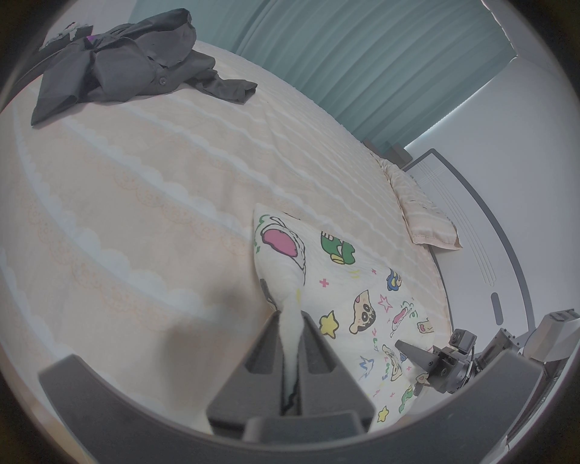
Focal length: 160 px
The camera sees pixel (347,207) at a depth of 28.9 centimeters.
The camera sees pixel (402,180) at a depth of 76.2 centimeters.
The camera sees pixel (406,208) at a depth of 62.6 centimeters.
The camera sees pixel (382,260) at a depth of 28.4 centimeters.
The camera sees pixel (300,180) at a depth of 23.7 centimeters.
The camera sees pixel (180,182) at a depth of 12.5 centimeters.
